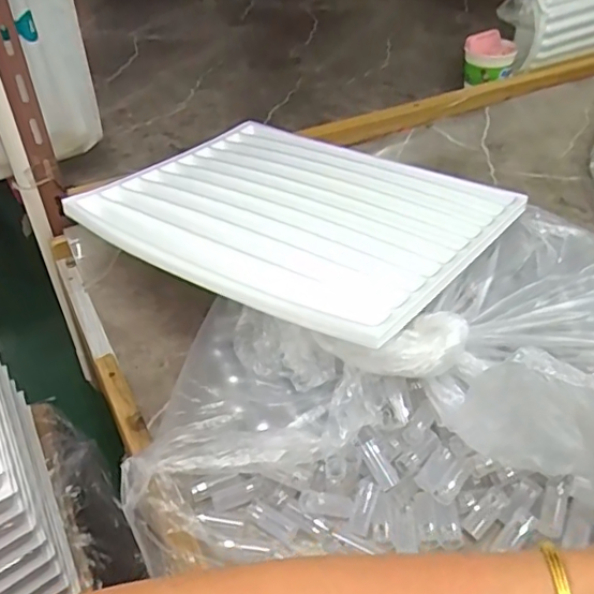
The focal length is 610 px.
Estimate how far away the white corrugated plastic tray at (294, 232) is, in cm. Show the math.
Endpoints: (62, 200), (433, 300)
Actual size ≈ 41.2 cm
Size in pixels = sqrt((433 - 62)^2 + (300 - 200)^2) = 384 px
Distance = focal length * actual size / size in pixels = 610 * 41.2 / 384 = 65.4 cm
